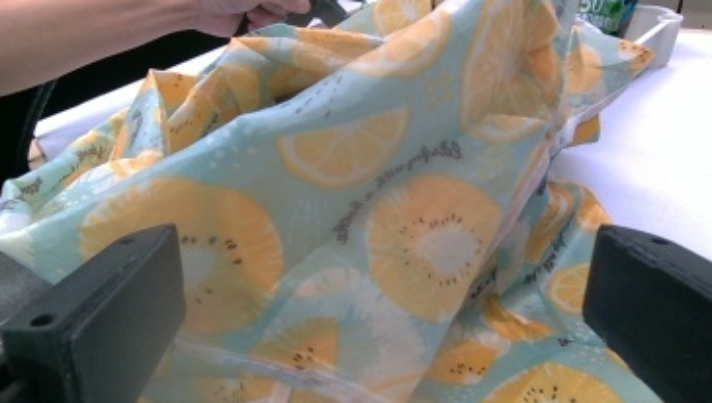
(1) please estimate depth for pixel (x=583, y=42)
Give it in m.
Solution: 0.194 m.
(2) For this image, determine the depth of pixel (x=472, y=169). Give it in m.
Solution: 0.132 m.
(3) How far is pixel (x=155, y=335) located from pixel (x=448, y=61), in m?
Solution: 0.095 m.
